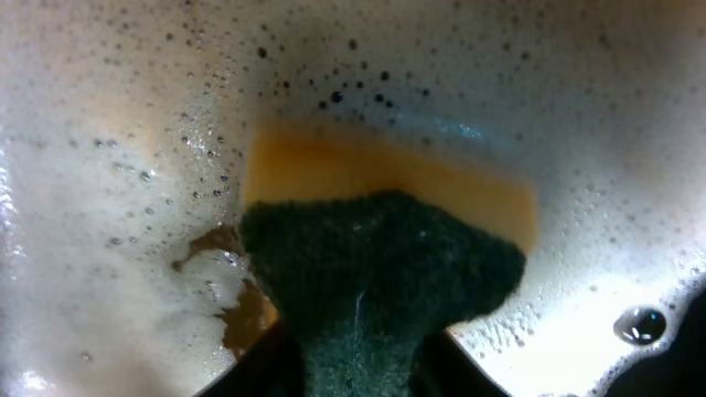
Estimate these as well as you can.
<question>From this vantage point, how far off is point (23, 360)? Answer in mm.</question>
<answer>116</answer>
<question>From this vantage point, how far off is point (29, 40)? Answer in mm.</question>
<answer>72</answer>
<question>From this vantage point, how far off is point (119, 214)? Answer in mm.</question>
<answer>88</answer>
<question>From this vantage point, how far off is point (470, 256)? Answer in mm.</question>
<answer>80</answer>
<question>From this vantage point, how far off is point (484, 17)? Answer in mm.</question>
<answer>65</answer>
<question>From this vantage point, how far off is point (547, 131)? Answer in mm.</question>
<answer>73</answer>
